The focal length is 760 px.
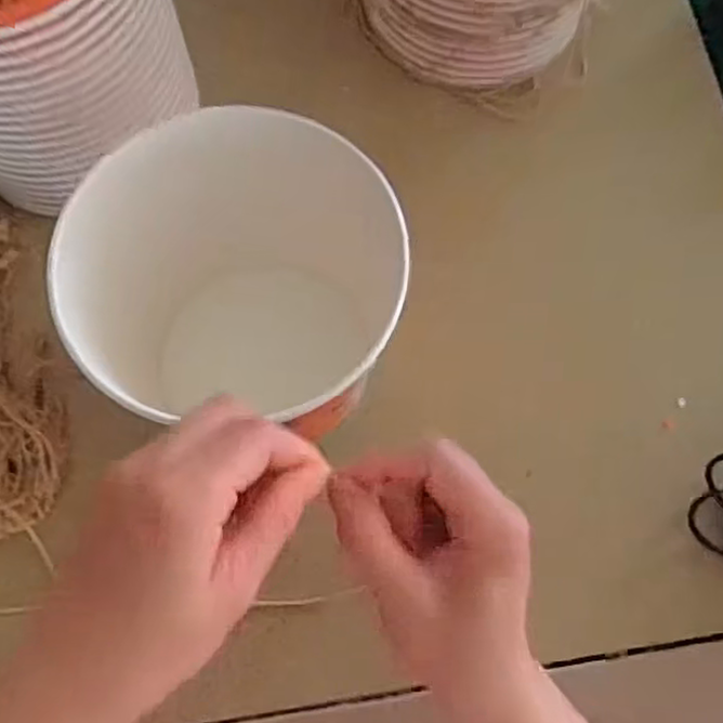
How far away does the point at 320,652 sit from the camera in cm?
41.9

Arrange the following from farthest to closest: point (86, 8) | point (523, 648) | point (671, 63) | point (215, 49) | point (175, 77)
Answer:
point (215, 49), point (671, 63), point (175, 77), point (86, 8), point (523, 648)

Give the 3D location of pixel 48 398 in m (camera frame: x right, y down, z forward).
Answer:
(-0.189, 0.024, 0.462)

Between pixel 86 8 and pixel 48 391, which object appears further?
pixel 48 391

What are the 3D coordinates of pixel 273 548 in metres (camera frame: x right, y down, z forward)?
(-0.031, 0.065, 0.260)

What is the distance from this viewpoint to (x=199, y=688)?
1.349 ft

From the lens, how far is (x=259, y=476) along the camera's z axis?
0.26m

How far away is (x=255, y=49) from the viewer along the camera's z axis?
702mm

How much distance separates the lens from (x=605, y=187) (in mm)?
579

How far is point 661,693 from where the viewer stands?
2.129 ft

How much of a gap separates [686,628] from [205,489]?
314mm

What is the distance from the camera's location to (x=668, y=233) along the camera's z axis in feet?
1.77

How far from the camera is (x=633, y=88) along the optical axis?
58.5cm

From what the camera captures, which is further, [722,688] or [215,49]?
[215,49]

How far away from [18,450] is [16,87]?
0.20 metres

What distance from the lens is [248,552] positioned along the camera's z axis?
254mm

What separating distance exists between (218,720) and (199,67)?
553mm

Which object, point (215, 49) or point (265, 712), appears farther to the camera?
point (215, 49)

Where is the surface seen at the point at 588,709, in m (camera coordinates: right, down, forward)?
(0.216, 0.333, 0.696)

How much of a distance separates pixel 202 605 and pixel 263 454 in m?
0.05

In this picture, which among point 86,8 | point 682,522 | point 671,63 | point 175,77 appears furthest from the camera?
point 671,63

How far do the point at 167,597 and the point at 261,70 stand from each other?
585 millimetres

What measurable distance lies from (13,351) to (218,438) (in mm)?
277
